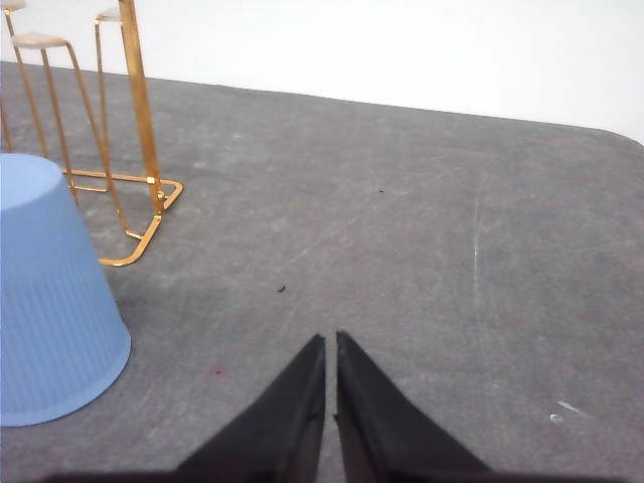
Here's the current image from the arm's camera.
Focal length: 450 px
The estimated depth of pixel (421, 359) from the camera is 0.274 metres.
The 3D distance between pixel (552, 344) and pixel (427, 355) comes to 0.086 metres.
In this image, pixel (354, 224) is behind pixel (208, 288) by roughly 0.087 metres.
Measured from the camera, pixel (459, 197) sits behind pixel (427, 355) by 0.182 metres.
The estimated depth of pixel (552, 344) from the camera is 0.294 metres.
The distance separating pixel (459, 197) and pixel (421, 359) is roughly 0.230 metres.
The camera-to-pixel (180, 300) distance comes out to 0.297 metres.
